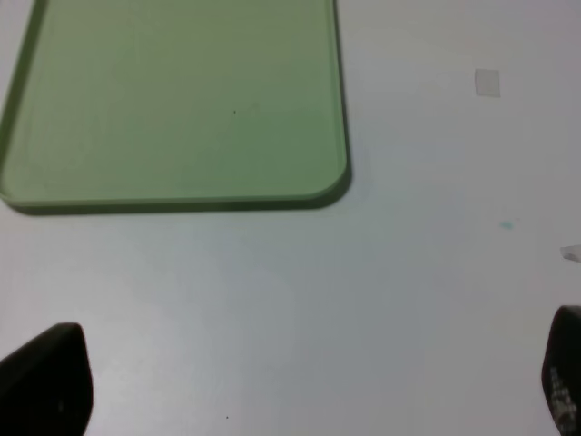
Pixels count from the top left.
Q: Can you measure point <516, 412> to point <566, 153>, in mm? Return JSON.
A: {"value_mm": 203}
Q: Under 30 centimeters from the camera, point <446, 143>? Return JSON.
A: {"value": false}
